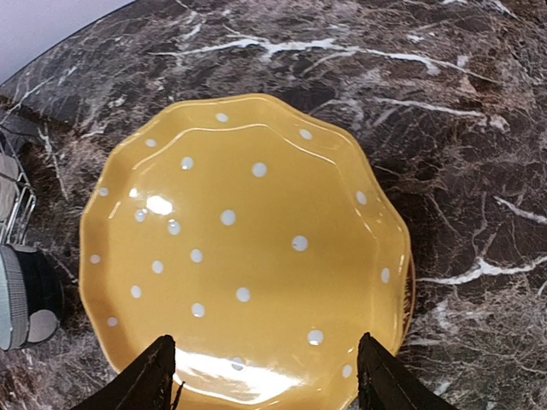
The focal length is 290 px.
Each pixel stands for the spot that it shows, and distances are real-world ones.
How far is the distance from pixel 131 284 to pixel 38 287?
0.460 feet

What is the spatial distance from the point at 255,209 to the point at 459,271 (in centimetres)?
13.5

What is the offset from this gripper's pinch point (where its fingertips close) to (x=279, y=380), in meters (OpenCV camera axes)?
(0.008, 0.050, 0.056)

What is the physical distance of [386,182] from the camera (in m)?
0.181

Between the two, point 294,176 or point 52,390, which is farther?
point 52,390

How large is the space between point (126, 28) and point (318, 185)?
1.106ft

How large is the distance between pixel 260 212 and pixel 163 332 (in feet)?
0.318

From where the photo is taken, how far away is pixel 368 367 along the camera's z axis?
8.1 centimetres

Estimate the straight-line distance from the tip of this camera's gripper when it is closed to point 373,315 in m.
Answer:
0.070

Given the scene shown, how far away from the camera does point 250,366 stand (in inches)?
6.07

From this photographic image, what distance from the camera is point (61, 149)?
301mm

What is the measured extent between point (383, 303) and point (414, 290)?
46mm

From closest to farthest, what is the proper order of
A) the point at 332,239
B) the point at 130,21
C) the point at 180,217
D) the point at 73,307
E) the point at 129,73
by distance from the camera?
the point at 332,239 < the point at 180,217 < the point at 73,307 < the point at 129,73 < the point at 130,21

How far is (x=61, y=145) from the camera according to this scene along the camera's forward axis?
30.2 cm

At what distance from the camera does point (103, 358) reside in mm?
234

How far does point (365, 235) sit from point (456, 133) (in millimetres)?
109

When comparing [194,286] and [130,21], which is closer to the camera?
[194,286]

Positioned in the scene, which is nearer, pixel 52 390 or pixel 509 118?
pixel 509 118

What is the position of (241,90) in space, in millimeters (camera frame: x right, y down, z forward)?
(-20, -93, 226)

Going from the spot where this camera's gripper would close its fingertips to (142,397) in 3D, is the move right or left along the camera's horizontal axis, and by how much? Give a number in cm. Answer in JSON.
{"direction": "left", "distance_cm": 3.4}

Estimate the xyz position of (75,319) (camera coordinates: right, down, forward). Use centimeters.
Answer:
(-20.4, 12.3, 25.3)

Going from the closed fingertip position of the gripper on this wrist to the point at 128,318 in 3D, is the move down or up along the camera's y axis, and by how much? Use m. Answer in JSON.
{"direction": "down", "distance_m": 0.023}

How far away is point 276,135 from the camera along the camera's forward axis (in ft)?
0.500

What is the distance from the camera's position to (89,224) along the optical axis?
169 mm

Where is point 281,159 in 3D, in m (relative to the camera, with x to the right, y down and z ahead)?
(0.008, -0.024, 0.153)

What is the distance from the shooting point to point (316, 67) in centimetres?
20.9

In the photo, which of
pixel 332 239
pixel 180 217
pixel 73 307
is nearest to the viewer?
pixel 332 239
